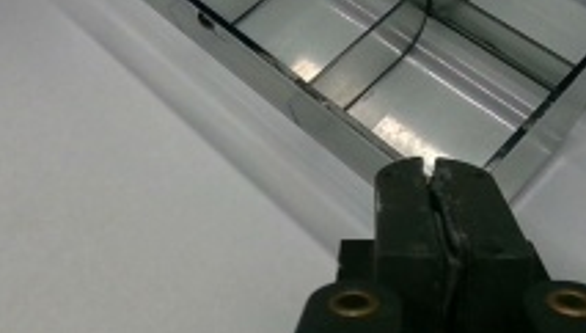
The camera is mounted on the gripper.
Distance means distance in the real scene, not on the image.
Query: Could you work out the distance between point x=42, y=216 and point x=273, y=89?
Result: 8.7 centimeters
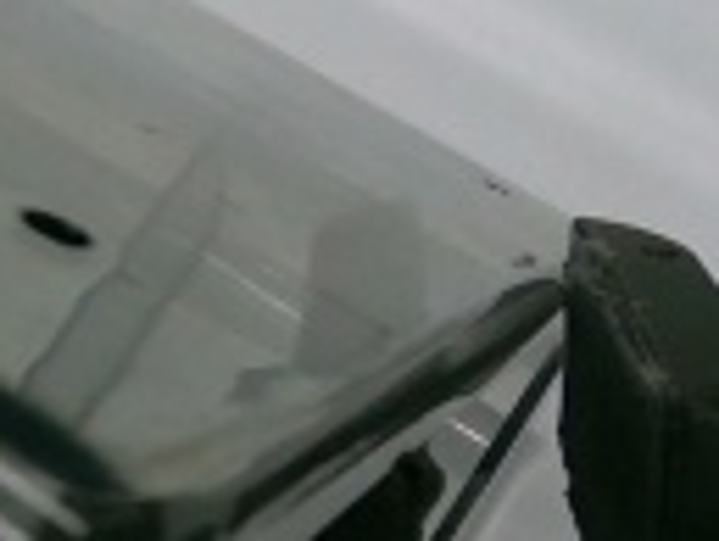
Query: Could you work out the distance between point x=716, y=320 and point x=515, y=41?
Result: 13.8 centimeters
